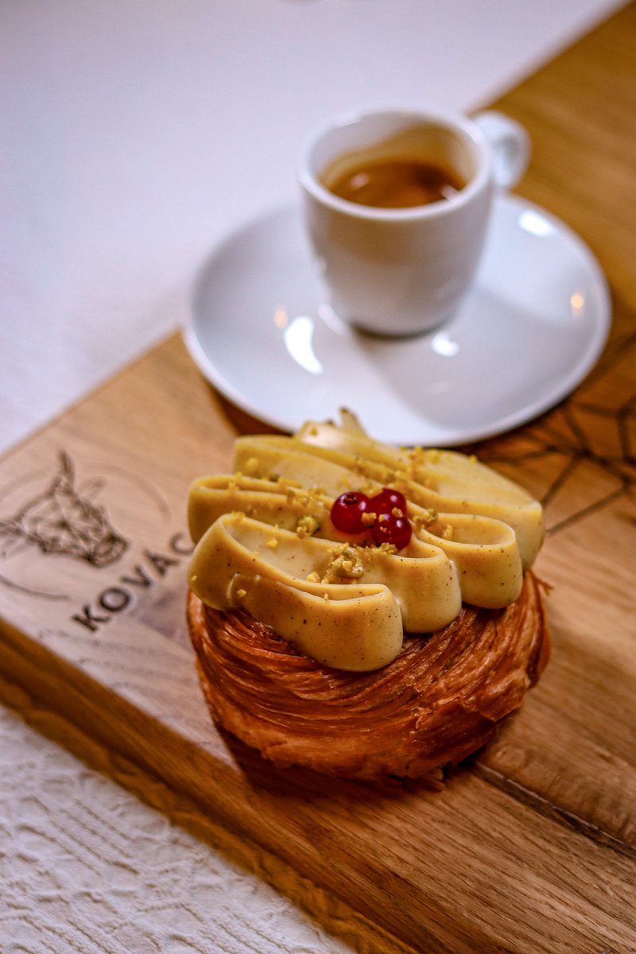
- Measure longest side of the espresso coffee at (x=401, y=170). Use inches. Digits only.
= 1.8
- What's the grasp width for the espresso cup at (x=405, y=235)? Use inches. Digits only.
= 2.4
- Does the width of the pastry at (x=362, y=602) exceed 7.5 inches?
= No
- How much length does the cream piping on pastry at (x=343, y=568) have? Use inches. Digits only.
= 3.3
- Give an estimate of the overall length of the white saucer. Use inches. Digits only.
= 5.2
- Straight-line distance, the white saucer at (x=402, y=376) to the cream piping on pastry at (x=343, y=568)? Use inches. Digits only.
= 4.7
